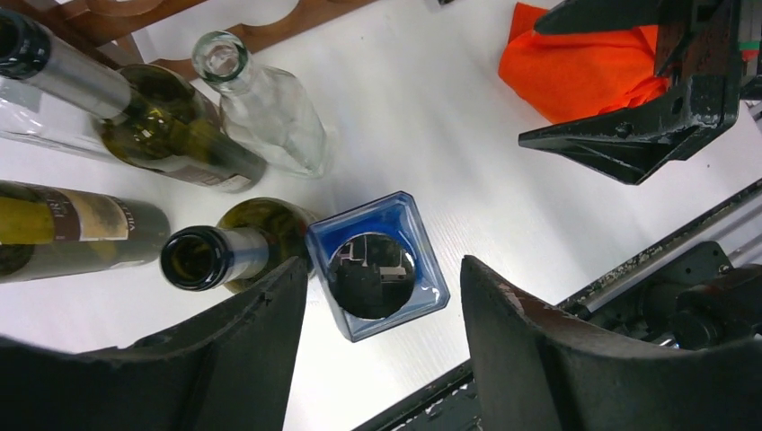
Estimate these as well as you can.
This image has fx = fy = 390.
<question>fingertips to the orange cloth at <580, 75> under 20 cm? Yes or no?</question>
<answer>no</answer>
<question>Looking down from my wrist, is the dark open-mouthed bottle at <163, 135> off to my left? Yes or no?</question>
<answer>yes</answer>
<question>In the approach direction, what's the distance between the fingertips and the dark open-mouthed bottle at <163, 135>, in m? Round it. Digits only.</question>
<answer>0.13</answer>
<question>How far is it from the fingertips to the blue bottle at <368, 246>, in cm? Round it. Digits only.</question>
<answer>1</answer>
